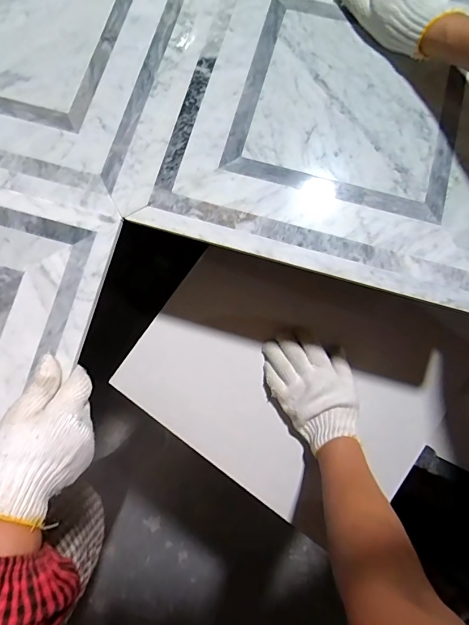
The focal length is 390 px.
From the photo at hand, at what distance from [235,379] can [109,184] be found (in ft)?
1.050

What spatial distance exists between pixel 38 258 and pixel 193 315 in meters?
0.244

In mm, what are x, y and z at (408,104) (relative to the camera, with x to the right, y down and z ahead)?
(198, -238, 413)

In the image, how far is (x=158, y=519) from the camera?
120.0cm

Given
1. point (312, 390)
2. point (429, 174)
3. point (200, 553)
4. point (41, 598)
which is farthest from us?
point (200, 553)

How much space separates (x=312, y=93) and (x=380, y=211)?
157 mm

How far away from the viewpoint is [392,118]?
0.412 m

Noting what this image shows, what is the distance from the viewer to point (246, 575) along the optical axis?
3.955ft

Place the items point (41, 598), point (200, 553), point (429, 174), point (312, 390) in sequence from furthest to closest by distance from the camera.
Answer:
point (200, 553)
point (312, 390)
point (429, 174)
point (41, 598)

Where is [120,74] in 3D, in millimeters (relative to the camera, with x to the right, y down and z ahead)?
(-132, -277, 419)

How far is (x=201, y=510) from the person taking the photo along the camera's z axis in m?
1.223

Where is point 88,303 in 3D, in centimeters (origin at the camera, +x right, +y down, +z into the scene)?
(-14.9, -1.2, 40.2)

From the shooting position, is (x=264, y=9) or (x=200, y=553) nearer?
(x=264, y=9)

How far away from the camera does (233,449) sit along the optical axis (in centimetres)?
57.8

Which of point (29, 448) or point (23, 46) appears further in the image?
point (23, 46)

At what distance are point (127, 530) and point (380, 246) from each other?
1.148 meters

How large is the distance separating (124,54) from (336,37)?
255 millimetres

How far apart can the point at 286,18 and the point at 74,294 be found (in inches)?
16.01

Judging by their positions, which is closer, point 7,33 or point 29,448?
point 29,448

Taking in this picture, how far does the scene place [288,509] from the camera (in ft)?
1.861

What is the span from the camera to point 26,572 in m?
0.331

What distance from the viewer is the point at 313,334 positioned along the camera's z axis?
0.574 metres

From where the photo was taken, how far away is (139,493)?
119.2 centimetres
